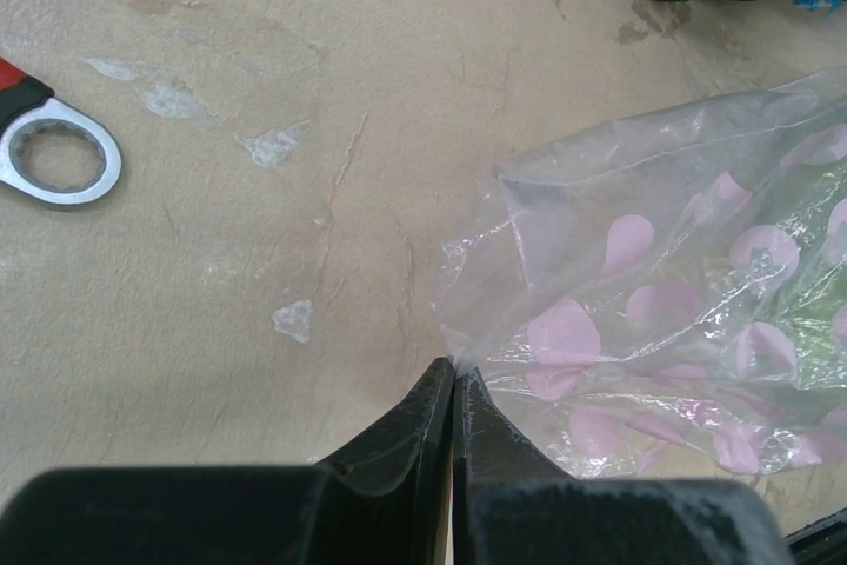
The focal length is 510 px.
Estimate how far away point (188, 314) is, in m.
0.183
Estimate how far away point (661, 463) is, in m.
0.327
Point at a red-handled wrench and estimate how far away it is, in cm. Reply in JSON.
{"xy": [19, 111], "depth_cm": 14.9}
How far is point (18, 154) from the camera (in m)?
0.153
